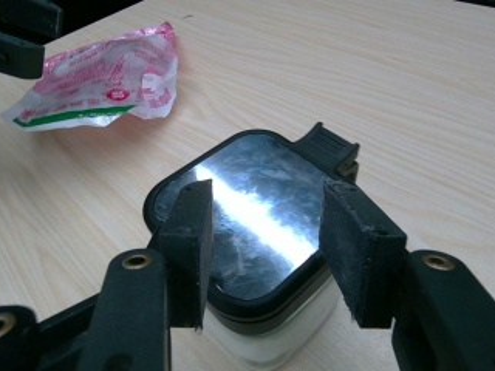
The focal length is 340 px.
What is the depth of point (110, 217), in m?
0.25
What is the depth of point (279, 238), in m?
0.12
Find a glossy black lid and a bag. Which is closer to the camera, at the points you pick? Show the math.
Glossy black lid: pixel (252, 201), depth ≈ 13.3 cm
Bag: pixel (105, 78), depth ≈ 32.3 cm
Depths: 13.3 < 32.3
Closer to the camera: glossy black lid
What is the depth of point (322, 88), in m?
0.32
